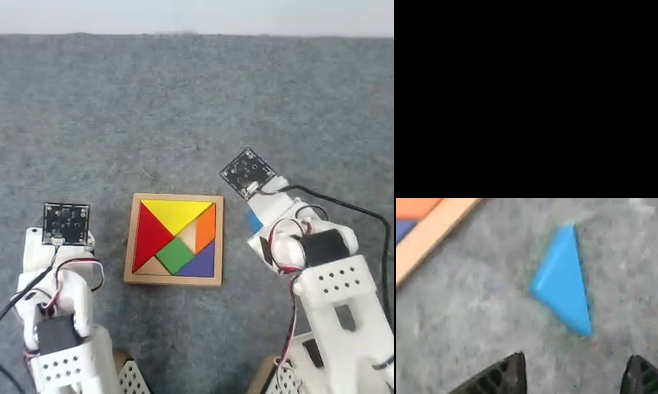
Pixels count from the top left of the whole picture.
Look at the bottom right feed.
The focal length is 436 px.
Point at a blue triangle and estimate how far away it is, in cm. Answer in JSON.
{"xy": [564, 282], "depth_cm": 18.3}
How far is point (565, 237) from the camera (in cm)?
18.5
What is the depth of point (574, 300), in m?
0.185
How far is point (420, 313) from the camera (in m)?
0.181
